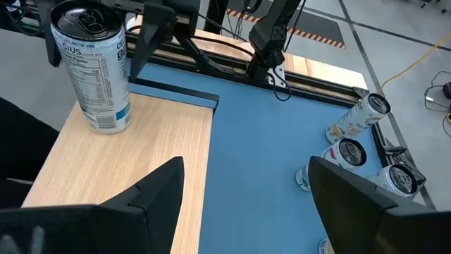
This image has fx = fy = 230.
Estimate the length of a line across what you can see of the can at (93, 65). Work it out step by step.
Real size ~ 5.7 cm
Opposite edges: (69, 75), (125, 53)
Size in pixels = sqrt((125 - 69)**2 + (75 - 53)**2) = 60 px
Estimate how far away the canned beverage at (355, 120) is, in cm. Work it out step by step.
Real size ~ 15.7 cm
Opposite edges: (328, 140), (385, 99)
Size in pixels = sqrt((385 - 328)**2 + (140 - 99)**2) = 70 px
Depth = focal length * real size / size in pixels = 230 * 15.7 / 70 = 51.6 cm
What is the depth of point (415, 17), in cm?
350.7
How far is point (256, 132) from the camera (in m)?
0.551
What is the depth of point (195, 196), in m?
0.284
